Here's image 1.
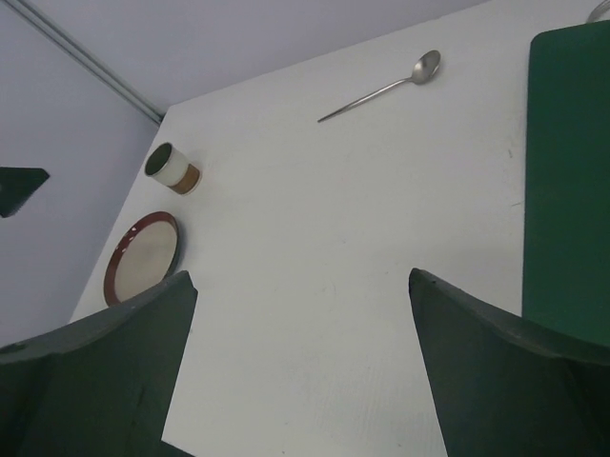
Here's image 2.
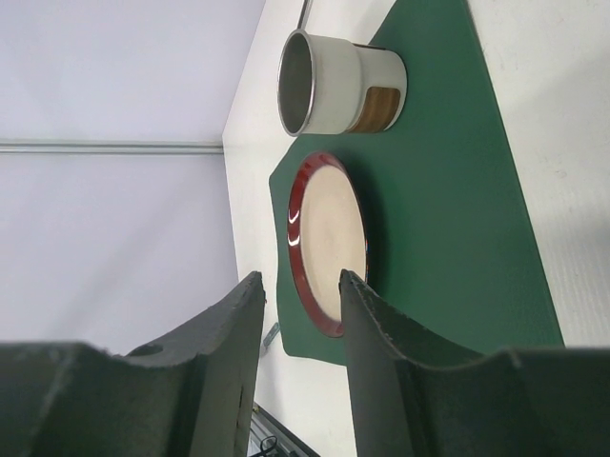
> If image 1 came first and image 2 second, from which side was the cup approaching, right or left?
left
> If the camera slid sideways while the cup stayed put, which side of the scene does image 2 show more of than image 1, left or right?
left
